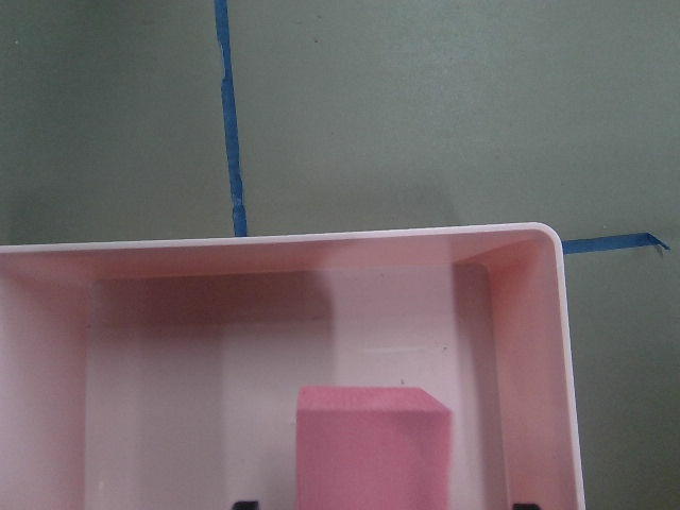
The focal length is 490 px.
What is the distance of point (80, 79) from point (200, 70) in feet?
0.32

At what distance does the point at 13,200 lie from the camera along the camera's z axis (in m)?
0.38

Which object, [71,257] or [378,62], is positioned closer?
[71,257]

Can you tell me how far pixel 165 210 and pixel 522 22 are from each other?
322 millimetres

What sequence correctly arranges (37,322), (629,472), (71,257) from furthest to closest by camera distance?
(629,472) > (37,322) > (71,257)

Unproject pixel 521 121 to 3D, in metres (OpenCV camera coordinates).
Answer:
(0.141, -0.103, 0.385)

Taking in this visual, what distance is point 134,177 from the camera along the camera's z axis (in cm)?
38.5

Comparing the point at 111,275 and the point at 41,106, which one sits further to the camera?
the point at 41,106

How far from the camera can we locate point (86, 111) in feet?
1.29

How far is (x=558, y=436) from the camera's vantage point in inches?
10.66

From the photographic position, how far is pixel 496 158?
1.254ft

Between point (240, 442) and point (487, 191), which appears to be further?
point (487, 191)

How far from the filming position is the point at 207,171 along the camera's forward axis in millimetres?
385

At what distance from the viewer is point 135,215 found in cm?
38.1

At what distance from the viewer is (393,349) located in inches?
14.28

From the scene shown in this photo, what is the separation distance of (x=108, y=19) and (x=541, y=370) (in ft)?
1.38

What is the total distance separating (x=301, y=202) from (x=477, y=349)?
0.566 feet

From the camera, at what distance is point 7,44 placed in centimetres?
40.2

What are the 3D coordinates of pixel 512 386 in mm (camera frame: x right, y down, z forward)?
(116, 90, 333)

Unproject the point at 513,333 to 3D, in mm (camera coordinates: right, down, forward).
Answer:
(115, 53, 328)

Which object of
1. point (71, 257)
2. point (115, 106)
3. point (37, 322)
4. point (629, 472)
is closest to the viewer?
point (71, 257)

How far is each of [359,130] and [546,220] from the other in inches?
6.30

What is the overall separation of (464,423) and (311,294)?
14.5cm
